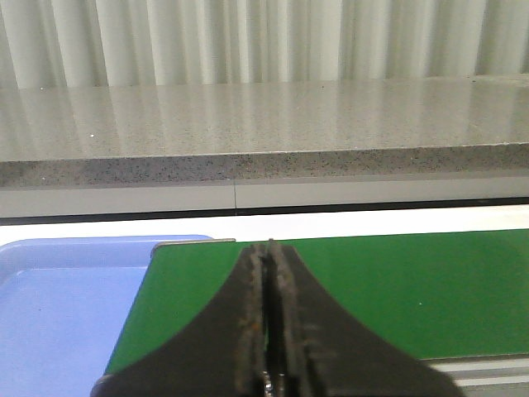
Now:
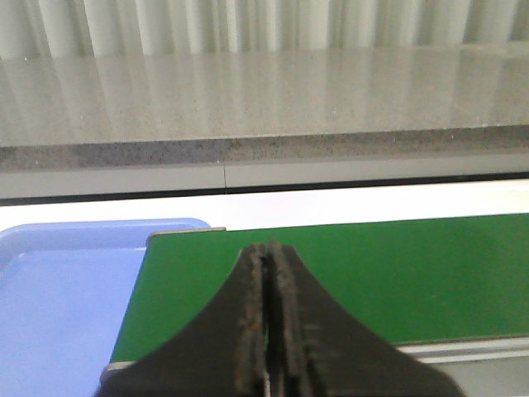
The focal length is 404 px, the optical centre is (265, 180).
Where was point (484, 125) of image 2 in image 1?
[506, 143]
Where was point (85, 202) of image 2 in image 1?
[90, 221]
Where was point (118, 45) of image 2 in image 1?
[132, 76]
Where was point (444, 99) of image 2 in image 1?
[460, 121]
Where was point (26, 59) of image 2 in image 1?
[41, 88]
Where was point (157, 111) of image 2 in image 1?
[168, 131]
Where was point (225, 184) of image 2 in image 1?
[235, 205]
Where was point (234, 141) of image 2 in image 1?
[245, 157]
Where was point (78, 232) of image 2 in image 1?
[80, 248]
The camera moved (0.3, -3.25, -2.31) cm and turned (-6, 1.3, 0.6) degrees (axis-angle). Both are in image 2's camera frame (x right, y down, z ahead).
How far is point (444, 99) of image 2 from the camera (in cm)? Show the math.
Match in image 1: (460, 121)
Lens distortion: small
Without the rotation = (460, 121) rotated by (6, -1.3, -0.6) degrees = (452, 76)
Shift in y = 76 - 99 = -23 px
Pixels from centre = 76 - 180 = -104 px
Depth = (focal length · move down - pixels from centre · move ahead) / shift = (404 · (-3.25) - (-104) · (-2.31)) / (-23) = (-1313 - 240.24) / (-23) = -1553.24 / (-23) = 67.5 cm
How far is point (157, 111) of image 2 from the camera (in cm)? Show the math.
Match in image 1: (168, 131)
Lens distortion: small
Without the rotation = (168, 131) rotated by (6, -1.3, -0.6) degrees = (156, 88)
Shift in y = 88 - 111 = -23 px
Pixels from centre = 88 - 180 = -92 px
Depth = (focal length · move down - pixels from centre · move ahead) / shift = (404 · (-3.25) - (-92) · (-2.31)) / (-23) = (-1313 - 212.52) / (-23) = -1525.52 / (-23) = 66.3 cm
